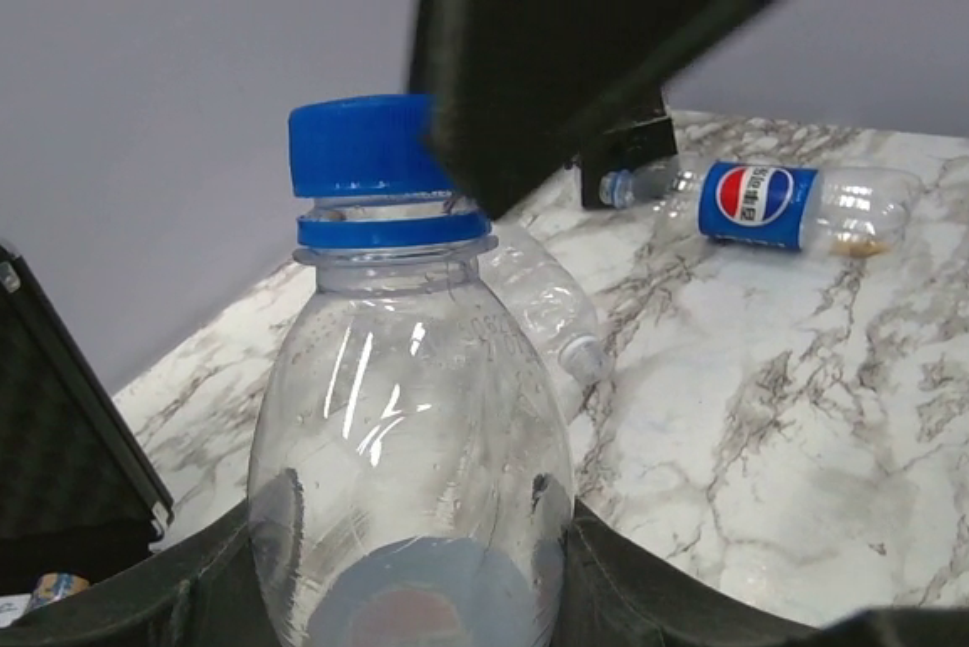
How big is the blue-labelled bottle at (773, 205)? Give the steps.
True span ≈ 23.3 cm
Opposite edges: (601, 194), (909, 215)
Apparent span = √((909 − 601)² + (215 − 194)²) = 309 px
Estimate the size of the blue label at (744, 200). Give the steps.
True span ≈ 7.5 cm
Opposite edges: (700, 194), (803, 209)
Apparent span = √((803 − 700)² + (209 − 194)²) = 104 px
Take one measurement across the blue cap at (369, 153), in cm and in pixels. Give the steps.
True span ≈ 1.2 cm
Opposite edges: (366, 96), (372, 193)
Apparent span = √((372 − 366)² + (193 − 96)²) = 97 px
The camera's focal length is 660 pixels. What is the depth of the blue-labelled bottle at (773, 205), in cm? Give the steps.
Distance from the camera = focal length × true span ÷ apparent span = 660 × 23.3 ÷ 309 = 49.8 cm
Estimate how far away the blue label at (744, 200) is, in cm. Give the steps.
Distance from the camera = focal length × true span ÷ apparent span = 660 × 7.5 ÷ 104 = 47.6 cm
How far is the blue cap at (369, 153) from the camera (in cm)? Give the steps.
Distance from the camera = focal length × true span ÷ apparent span = 660 × 1.2 ÷ 97 = 8.2 cm
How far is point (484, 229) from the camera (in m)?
0.096
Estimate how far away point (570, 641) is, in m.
0.108
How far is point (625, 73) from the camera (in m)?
0.076
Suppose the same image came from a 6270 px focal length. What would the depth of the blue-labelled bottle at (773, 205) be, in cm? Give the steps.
Distance from the camera = focal length × true span ÷ apparent span = 6270 × 23.3 ÷ 309 = 472.8 cm
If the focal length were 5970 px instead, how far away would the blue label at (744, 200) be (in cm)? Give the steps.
Distance from the camera = focal length × true span ÷ apparent span = 5970 × 7.5 ÷ 104 = 430.5 cm
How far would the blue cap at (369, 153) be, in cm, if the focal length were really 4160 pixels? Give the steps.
Distance from the camera = focal length × true span ÷ apparent span = 4160 × 1.2 ÷ 97 = 51.5 cm
